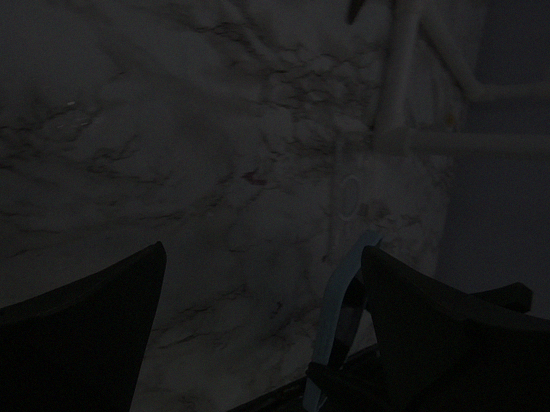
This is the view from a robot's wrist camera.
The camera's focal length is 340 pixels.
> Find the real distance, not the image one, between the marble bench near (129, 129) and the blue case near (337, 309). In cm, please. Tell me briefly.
Estimated: 16.2 centimetres.
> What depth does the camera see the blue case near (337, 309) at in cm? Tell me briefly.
The blue case near (337, 309) sits about 19.8 centimetres away.
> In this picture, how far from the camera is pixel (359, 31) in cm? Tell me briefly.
Around 36.1 centimetres.
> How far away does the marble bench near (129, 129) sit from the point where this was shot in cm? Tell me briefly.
Somewhere near 19.7 centimetres.
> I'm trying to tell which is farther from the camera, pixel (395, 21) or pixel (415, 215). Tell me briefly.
Pixel (415, 215), it's more distant.
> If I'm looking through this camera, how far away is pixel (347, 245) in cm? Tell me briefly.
It's about 41.3 centimetres away.
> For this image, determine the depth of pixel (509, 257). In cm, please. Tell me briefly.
66.8 centimetres.
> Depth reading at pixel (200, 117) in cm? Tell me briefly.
Looks like 23.1 centimetres.
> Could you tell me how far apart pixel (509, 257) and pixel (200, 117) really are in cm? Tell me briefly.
That's roughly 69.5 centimetres.
